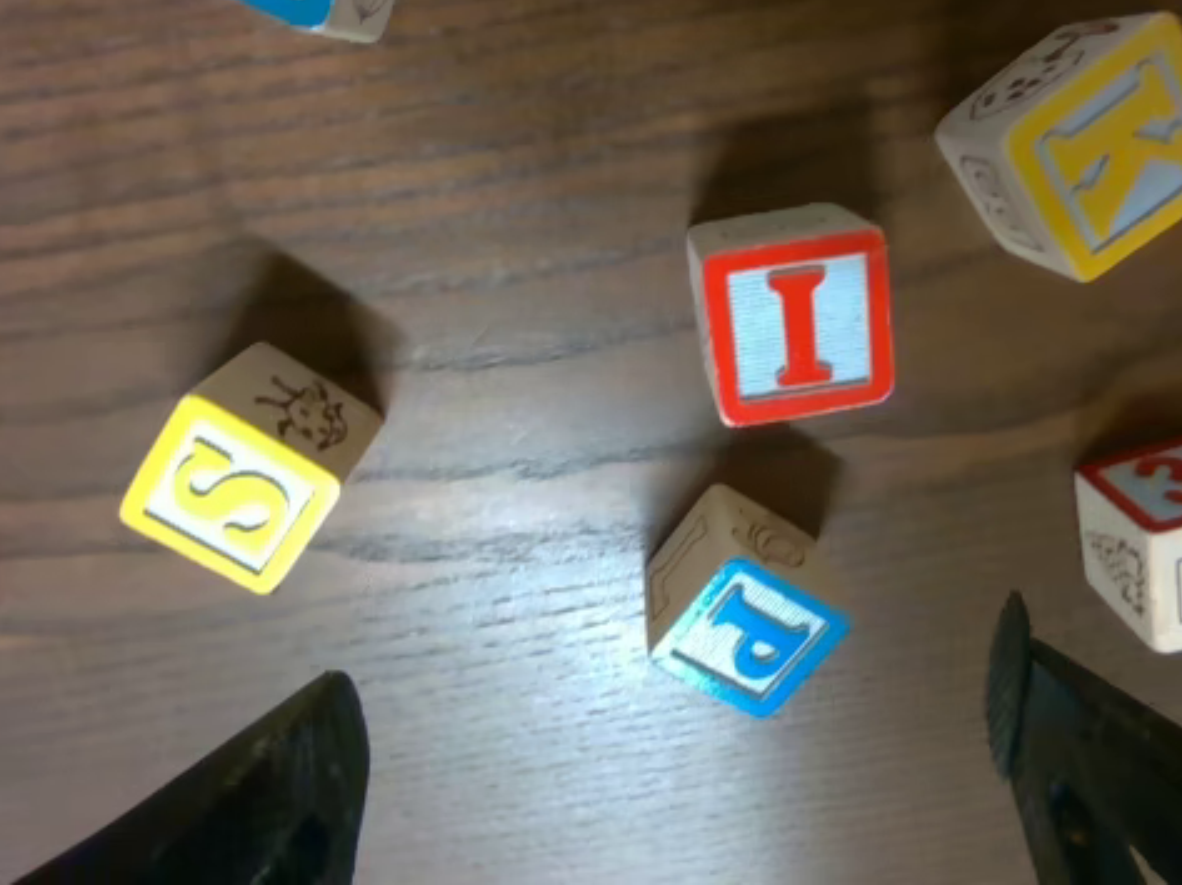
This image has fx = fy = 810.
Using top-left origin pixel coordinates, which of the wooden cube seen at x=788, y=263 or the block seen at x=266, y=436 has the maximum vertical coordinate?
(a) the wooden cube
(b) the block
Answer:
b
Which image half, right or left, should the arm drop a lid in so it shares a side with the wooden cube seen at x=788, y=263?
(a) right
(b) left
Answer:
a
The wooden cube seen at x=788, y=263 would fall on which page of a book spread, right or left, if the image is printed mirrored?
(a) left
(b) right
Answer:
a
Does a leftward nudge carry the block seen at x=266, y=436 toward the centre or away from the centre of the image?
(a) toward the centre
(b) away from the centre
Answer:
b
